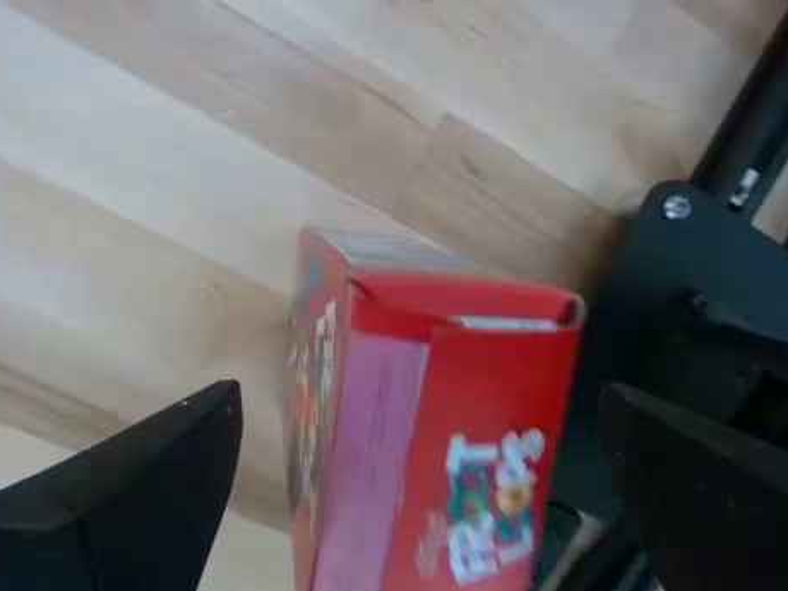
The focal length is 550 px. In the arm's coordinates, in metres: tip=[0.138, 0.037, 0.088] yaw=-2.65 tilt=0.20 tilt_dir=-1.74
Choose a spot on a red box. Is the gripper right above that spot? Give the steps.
Red box: at (435, 427)
Going straight down, the gripper lands at: (423, 403)
Offset right in the image ≈ -0.003 m
Offset up in the image ≈ 0.004 m
Image right, in the arm's axes = (cos(yaw), sin(yaw)) = (cos(-2.65), sin(-2.65)) = (-0.882, -0.472)
Image up, in the arm's axes = (-sin(yaw), cos(yaw)) = (0.472, -0.882)
Move = offset right × image right + offset up × image up = -0.003 × (-0.882, -0.472) + 0.004 × (0.472, -0.882) = (0.005, -0.002) m
New position = tip + move = (0.138, 0.037) + (0.005, -0.002) = (0.143, 0.035) m
Length of the move = √(0.005² + (-0.002)²) = 0.005 m
Lined up (within 0.02 m)? 0.005 < 0.02, so yes
